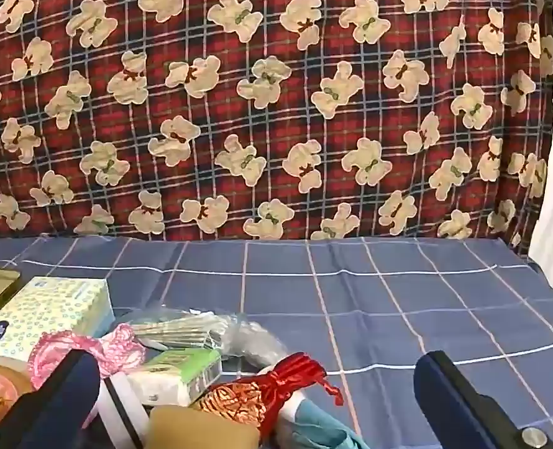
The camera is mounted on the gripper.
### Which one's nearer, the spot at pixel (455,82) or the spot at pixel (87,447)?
The spot at pixel (87,447)

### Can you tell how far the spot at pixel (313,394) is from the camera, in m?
0.289 m

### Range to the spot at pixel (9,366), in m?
0.230 m

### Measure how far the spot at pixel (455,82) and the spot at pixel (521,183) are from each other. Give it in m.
0.200 m

